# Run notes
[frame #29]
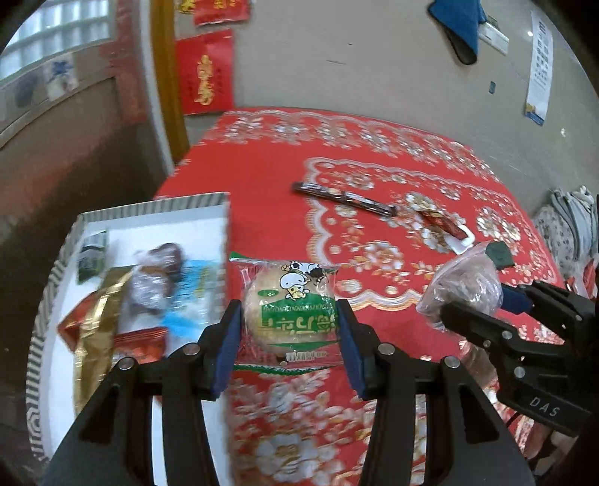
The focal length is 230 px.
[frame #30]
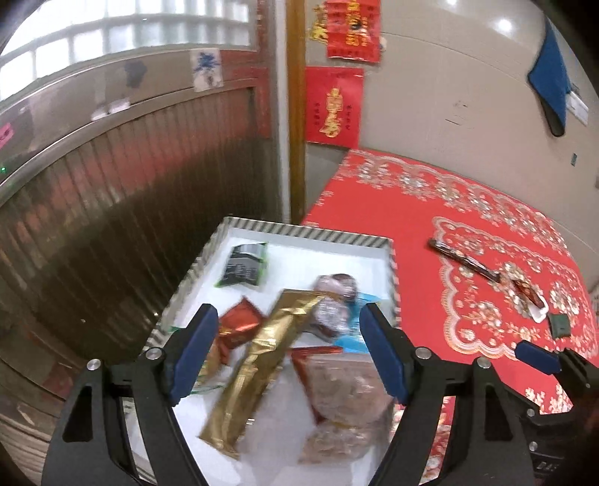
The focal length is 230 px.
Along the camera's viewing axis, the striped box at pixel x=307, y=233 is 30.0 centimetres out.
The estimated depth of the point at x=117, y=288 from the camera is 28.8 centimetres.
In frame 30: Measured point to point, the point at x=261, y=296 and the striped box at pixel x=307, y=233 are 10.1 centimetres apart.
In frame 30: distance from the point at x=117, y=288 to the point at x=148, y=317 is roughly 10.1 centimetres
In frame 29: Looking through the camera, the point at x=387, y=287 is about 22.6 centimetres away.
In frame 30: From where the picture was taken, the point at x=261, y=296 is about 26.0 centimetres away.
